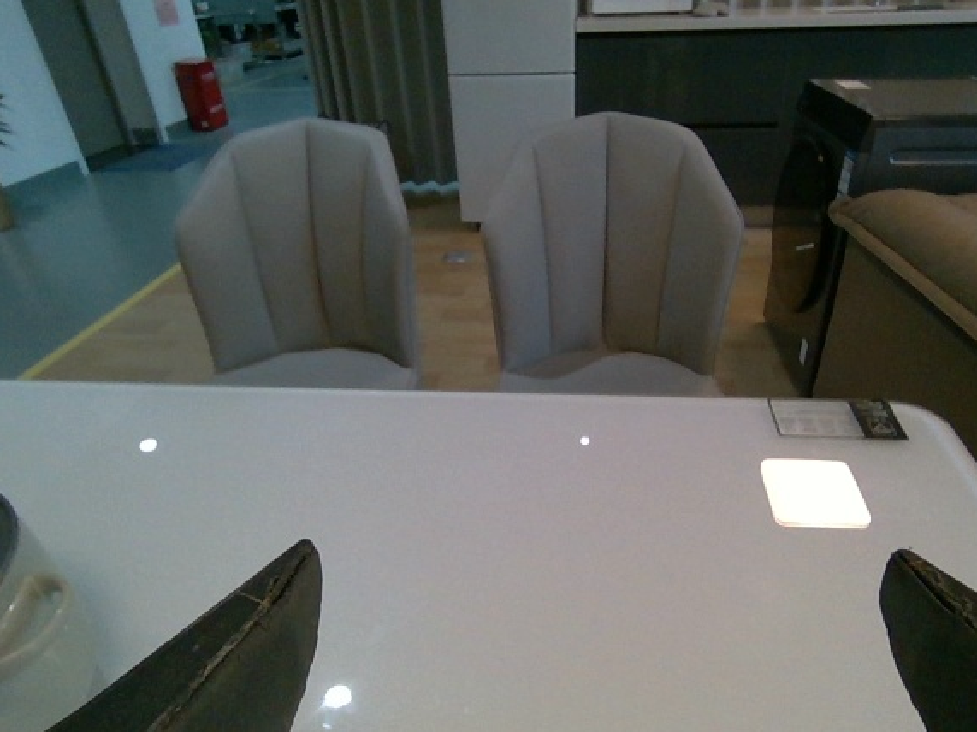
distance gripper fingertips→the pot handle at pixel column 26, row 621 (mm)? A rough figure will do. Leave out the unit.
423

